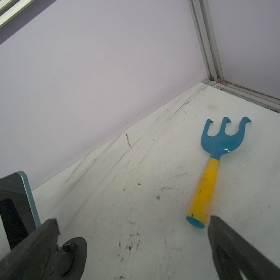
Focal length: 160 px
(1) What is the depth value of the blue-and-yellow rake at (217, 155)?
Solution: 27.2 cm
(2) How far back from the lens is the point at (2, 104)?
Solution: 42.1 cm
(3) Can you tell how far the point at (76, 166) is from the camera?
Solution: 50.6 cm
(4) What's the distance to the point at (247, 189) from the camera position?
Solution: 23.3 cm
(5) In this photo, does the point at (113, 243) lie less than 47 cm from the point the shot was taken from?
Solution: Yes
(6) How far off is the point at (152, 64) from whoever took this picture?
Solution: 47.4 cm
